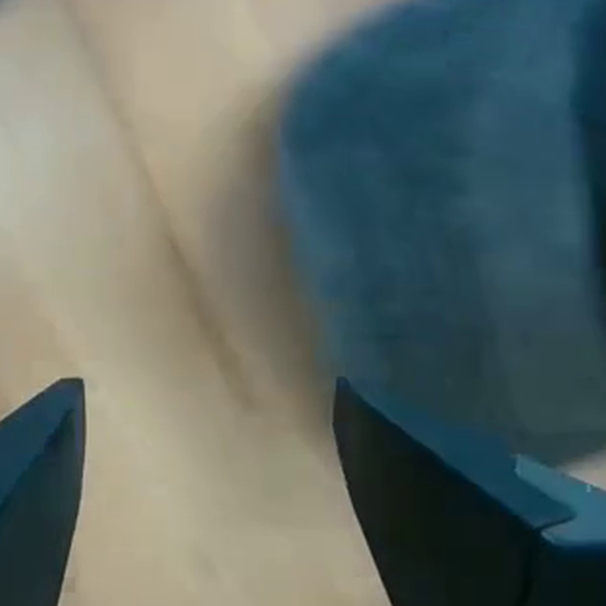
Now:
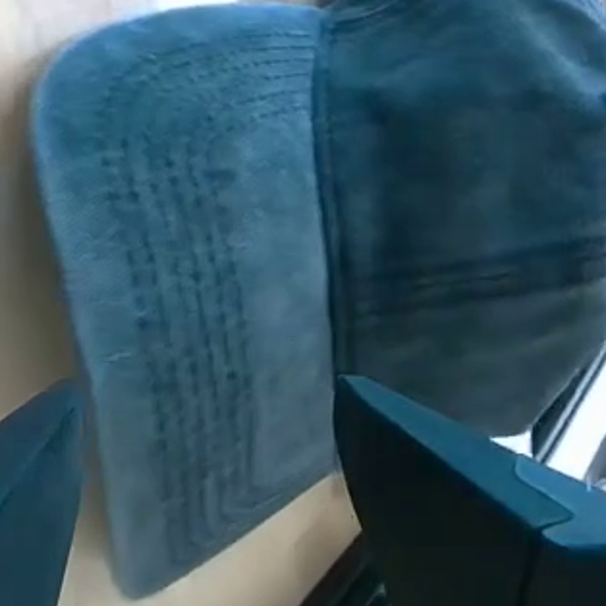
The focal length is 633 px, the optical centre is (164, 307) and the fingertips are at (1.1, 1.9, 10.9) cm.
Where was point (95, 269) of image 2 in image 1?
[324, 240]
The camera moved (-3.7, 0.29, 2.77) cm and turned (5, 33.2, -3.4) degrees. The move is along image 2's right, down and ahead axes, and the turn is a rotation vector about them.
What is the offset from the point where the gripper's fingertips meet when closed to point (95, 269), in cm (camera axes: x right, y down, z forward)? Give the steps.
Same point in image 1: (324, 240)
Lens distortion: small
With the camera's turn undone = (324, 240) rotated by (-5, -33.2, 3.4) degrees = (-52, 295)
Disparity in x = -52 - 95 = -147 px
Pixels from centre = -52 - 164 = -216 px
Depth = (focal length * move right - pixels from centre * move ahead) / disparity = (633 * (-3.7) - (-216) * 2.77) / (-147) = (-2342.1 - (-598.32)) / (-147) = -1743.78 / (-147) = 11.9 cm
Right of the camera = (x - centre x) * depth / focal length = (95 - 164) * 11.9 / 633 = -1.3 cm
Down from the camera = (y - centre y) * depth / focal length = (269 - 307) * 11.9 / 633 = -0.7 cm
Offset = (right, down, depth) - fingertips = (-1.3, -0.7, 11.9) - (1.1, 1.9, 10.9) = (-2.4, -2.6, 1.0) cm
Would the fingertips close on that exact spot? no
